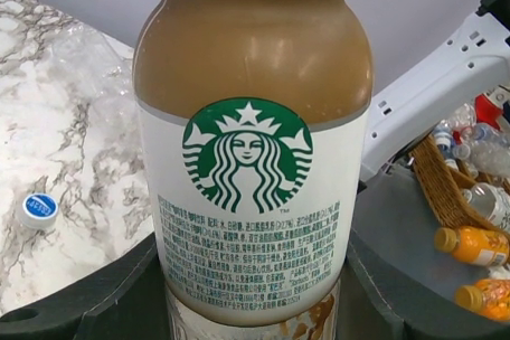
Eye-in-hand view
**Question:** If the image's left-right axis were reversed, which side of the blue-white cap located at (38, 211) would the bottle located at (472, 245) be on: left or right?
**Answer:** left

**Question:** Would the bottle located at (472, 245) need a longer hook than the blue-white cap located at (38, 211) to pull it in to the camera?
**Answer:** yes

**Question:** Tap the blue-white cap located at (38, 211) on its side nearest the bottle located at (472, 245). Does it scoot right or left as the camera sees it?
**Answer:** left

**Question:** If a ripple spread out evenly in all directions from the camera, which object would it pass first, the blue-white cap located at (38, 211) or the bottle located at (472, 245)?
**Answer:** the blue-white cap

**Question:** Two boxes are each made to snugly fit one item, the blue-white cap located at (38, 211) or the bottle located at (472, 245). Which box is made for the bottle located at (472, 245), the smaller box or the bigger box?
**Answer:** the bigger box

